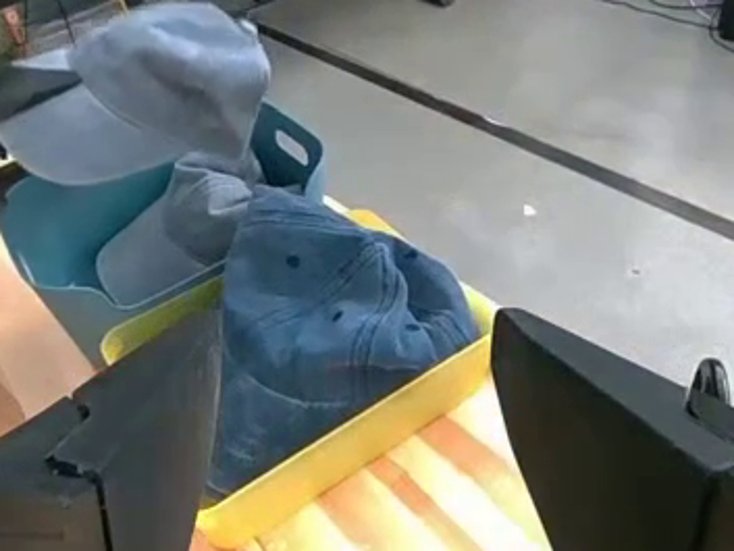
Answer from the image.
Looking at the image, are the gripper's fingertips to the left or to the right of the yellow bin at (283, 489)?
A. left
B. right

B

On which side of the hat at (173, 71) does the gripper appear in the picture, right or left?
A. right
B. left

A

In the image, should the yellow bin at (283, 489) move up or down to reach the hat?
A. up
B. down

A

